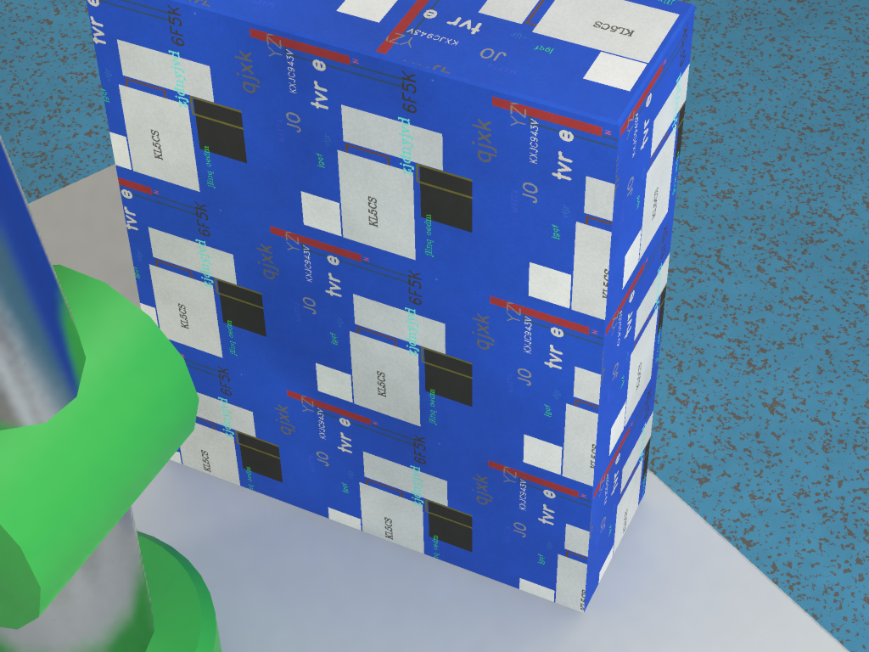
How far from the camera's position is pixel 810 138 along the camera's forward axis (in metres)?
1.767

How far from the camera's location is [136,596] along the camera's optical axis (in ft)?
1.750

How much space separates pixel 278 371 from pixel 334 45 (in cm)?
13.8

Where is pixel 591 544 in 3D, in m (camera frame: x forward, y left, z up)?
(0.579, -0.049, -0.068)

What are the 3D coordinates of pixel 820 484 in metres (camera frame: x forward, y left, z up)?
(1.466, -0.306, -0.125)

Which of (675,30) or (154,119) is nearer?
(675,30)

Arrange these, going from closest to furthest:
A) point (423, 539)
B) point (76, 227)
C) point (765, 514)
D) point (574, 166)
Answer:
1. point (574, 166)
2. point (423, 539)
3. point (76, 227)
4. point (765, 514)

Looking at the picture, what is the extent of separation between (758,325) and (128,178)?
43.37 inches

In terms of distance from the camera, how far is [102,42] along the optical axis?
0.520m

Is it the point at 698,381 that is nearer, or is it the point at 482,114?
the point at 482,114

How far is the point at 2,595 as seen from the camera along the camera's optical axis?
477 mm

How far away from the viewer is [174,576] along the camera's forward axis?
0.570 m

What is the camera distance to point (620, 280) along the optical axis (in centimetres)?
50.7

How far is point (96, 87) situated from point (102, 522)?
1408 millimetres

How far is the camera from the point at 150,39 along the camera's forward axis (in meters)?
0.510

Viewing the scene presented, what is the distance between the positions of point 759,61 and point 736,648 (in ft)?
4.380

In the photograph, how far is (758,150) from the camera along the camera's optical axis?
175.6cm

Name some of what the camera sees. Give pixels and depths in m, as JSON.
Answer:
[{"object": "box", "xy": [412, 256], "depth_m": 0.522}]
